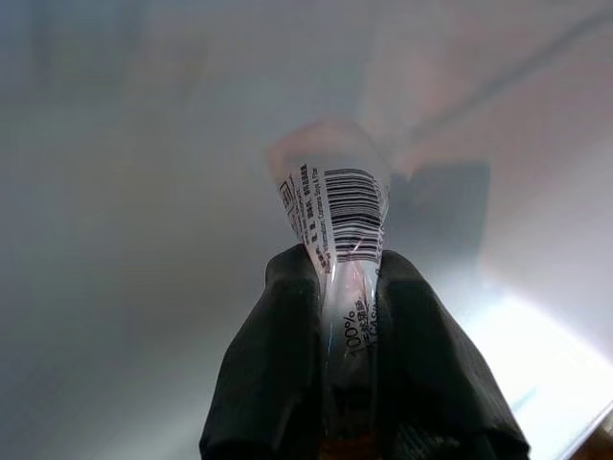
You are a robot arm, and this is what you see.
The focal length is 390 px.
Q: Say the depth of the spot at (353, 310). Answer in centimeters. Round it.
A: ~7 cm.
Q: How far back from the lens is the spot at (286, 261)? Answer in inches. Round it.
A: ~3 in.
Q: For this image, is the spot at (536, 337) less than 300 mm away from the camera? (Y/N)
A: Y.
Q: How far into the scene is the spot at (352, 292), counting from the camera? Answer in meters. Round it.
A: ~0.07 m.
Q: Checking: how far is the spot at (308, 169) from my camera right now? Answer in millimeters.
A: ~85 mm.
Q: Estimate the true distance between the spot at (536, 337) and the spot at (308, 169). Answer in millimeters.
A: ~210 mm.
